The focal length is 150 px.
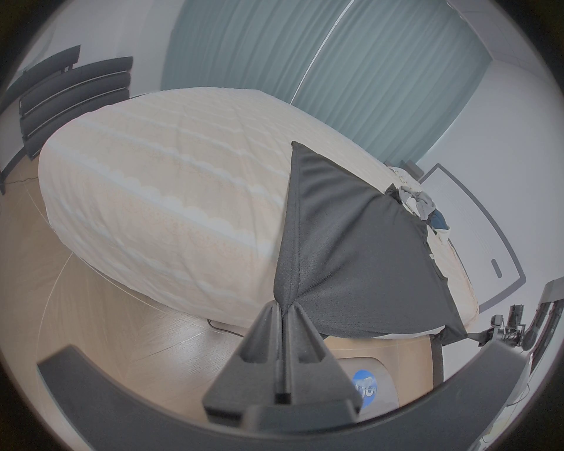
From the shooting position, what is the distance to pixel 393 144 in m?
1.45

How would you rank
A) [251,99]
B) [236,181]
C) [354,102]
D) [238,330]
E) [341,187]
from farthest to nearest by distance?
[354,102], [251,99], [238,330], [341,187], [236,181]

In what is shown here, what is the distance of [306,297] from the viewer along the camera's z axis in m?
0.13

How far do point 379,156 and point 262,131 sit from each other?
1.89 meters

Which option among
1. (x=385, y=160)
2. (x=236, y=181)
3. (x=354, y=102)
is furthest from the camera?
(x=385, y=160)

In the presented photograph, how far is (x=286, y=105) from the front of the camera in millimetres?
947

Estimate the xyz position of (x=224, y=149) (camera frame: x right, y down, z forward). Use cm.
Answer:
(-9.3, -12.4, 22.4)

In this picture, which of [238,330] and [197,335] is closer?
[197,335]

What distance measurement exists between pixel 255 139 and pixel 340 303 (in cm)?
32.8

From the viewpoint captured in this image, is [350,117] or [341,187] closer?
[341,187]

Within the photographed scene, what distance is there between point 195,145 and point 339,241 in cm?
25.2

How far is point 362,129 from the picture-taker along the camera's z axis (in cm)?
140.6

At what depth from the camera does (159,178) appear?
0.13 m

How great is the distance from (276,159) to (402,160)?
85.90 inches

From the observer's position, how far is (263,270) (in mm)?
150

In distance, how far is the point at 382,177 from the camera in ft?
2.36

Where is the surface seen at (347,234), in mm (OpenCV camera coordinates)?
(91, 13, 201)

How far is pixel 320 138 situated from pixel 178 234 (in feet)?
2.18

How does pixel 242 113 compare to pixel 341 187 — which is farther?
pixel 242 113

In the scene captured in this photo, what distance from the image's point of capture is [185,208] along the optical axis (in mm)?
135

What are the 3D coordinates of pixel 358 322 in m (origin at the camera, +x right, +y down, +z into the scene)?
(0.081, 0.102, 0.132)

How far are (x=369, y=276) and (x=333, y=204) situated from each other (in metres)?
0.12

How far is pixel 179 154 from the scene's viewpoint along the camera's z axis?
17.2cm
